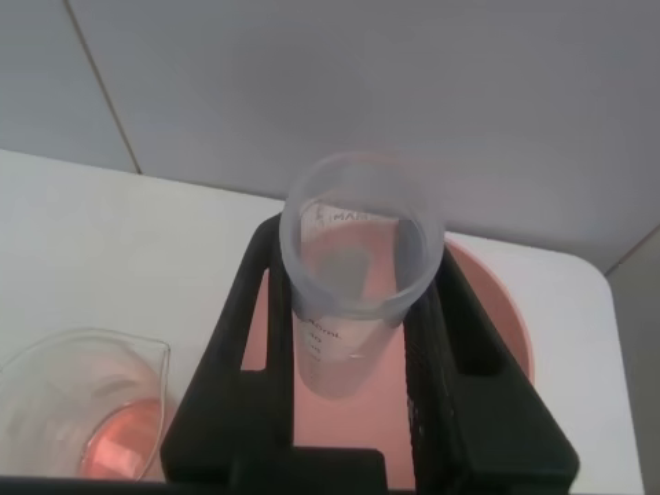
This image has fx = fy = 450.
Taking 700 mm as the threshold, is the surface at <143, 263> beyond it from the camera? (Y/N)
N.
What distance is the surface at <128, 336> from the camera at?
Roughly 299 mm.
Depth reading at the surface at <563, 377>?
Roughly 302 mm.
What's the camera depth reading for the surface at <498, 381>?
Roughly 76 mm.
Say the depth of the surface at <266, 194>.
Roughly 372 mm.
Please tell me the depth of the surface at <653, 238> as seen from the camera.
Roughly 330 mm.
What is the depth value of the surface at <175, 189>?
Roughly 374 mm.
